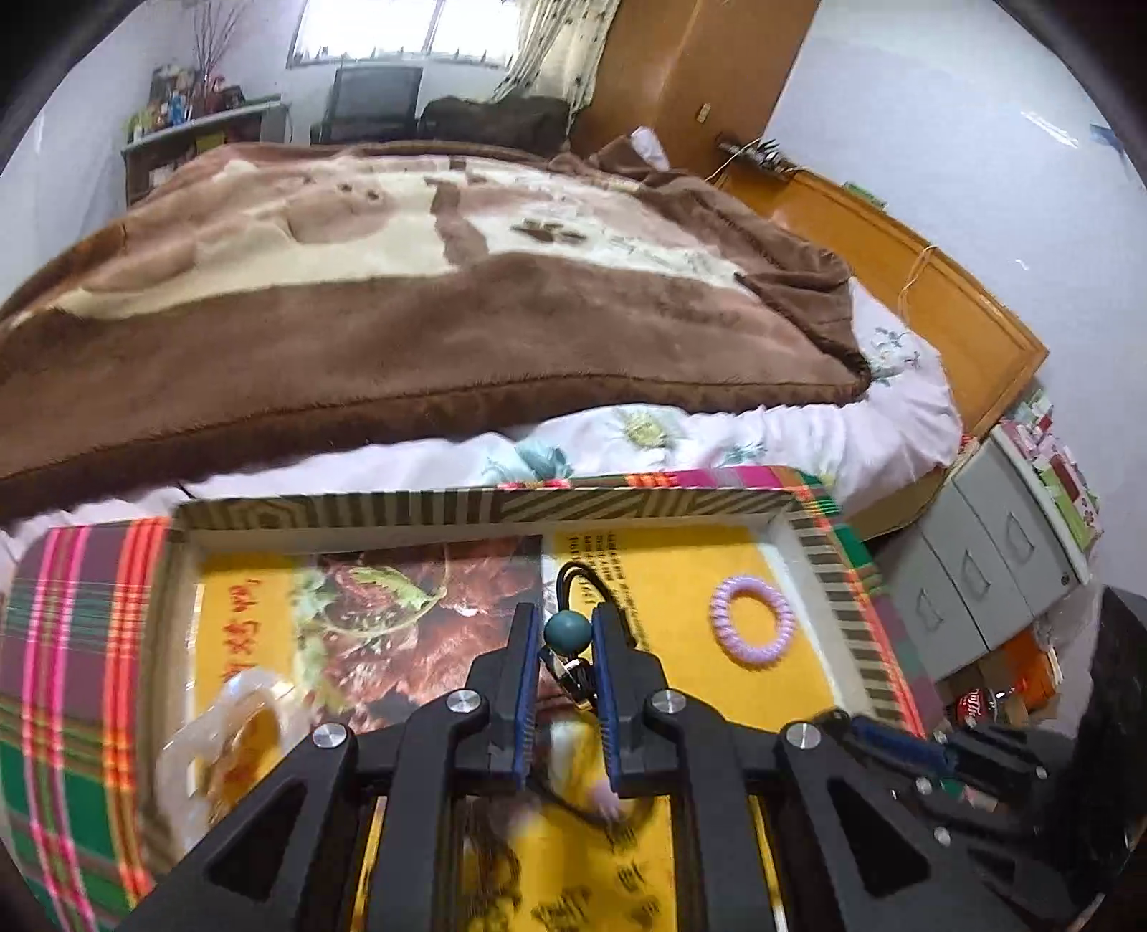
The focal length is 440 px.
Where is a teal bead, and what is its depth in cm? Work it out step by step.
Position in the image: (567, 632)
Endpoints: (551, 616), (584, 649)
Size in the image = sqrt((584 - 551)^2 + (649 - 616)^2) = 47 px
Actual size ≈ 1.2 cm
Depth = focal length * actual size / size in the image = 440 * 1.2 / 47 = 11.2 cm
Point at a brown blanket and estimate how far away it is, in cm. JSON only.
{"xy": [284, 302], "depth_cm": 34.7}
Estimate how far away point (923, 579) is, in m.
0.765
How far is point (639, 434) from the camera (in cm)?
35.5
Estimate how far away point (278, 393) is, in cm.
26.9
